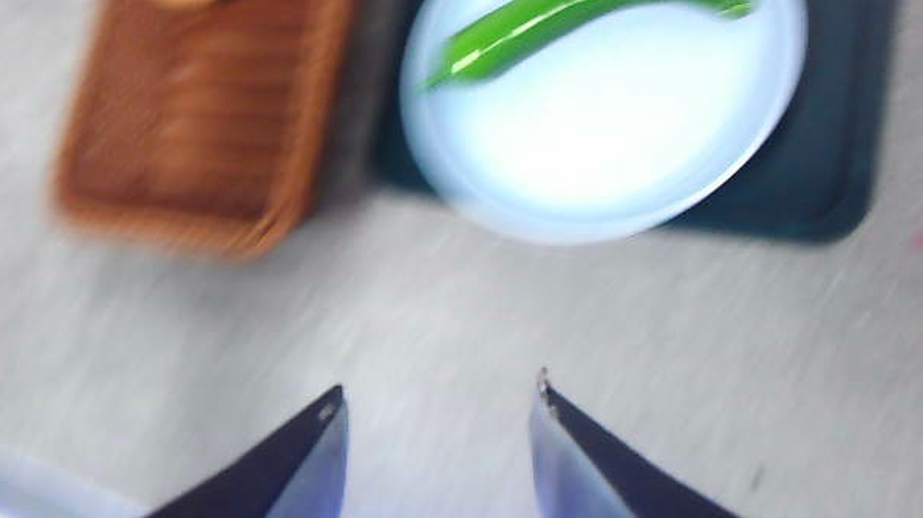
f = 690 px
how to center the jaws on the pepper at (509, 34)? left or right, up or down, how much
Answer:
To center the pepper at (509, 34) on the tool axis, the gripper moves 0.037 m to the right and 0.053 m up.
What's the move from fingertips to the plate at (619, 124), per gripper axis?
Answer:
The hand-frame displacement from the fingertips to the plate is 0.096 m to the right, 0.008 m up and 0.274 m forward.
Robot, how far are your fingertips from the brown wicker basket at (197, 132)?
Answer:
Distance from the claw tips to the brown wicker basket is estimated at 0.412 m.
Determine the axial distance between the fingertips and the dark tray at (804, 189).
Answer:
Depth-wise, along the approach, the dark tray lies in front of the fingers by 0.224 m.
Could you tell me how far to the left or right the dark tray is from the fingers?
Answer:
Seen from the wrist camera, the dark tray is offset from the fingertips by 0.175 m to the right.
